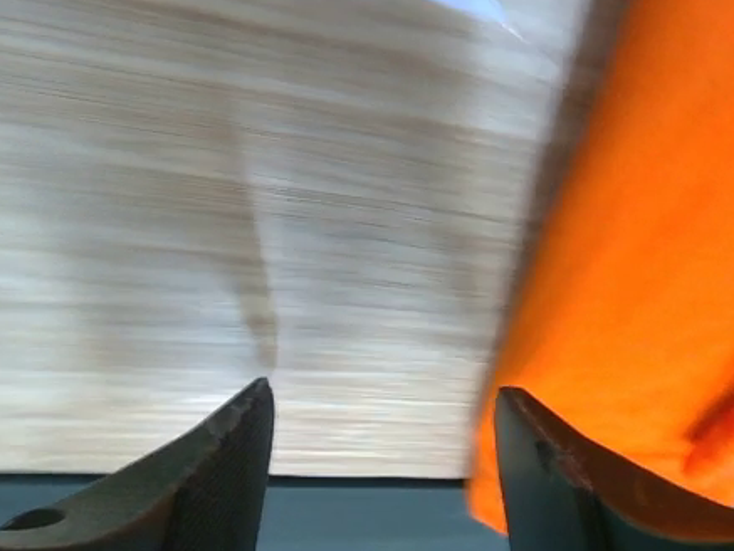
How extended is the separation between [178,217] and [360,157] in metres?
0.034

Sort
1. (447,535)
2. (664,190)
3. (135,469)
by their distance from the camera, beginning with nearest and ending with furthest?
(135,469) → (664,190) → (447,535)

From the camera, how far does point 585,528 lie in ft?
0.262

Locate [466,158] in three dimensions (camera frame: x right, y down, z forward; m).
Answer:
(0.018, -0.020, 0.117)

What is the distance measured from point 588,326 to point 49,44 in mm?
114

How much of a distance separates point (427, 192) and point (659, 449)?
12.0cm

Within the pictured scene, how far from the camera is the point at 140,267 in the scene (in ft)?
0.414

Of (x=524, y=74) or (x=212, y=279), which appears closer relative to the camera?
(x=524, y=74)

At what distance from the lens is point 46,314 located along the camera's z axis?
13.2cm

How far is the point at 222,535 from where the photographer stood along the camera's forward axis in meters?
0.104

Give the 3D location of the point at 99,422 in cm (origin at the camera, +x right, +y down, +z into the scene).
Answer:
(-6.3, 3.5, 15.8)

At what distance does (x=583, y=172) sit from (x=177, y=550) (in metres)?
0.091

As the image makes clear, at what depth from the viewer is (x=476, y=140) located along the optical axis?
0.375 ft

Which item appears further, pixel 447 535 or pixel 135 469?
pixel 447 535

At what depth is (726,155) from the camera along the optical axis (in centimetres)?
11.6

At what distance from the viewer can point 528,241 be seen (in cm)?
13.1

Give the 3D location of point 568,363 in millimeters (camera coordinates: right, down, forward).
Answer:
(48, 21, 154)

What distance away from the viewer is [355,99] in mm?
107

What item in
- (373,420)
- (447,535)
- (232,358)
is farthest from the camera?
(447,535)

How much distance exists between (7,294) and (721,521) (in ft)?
0.407

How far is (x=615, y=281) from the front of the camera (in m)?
0.136

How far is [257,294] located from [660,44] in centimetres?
8.5
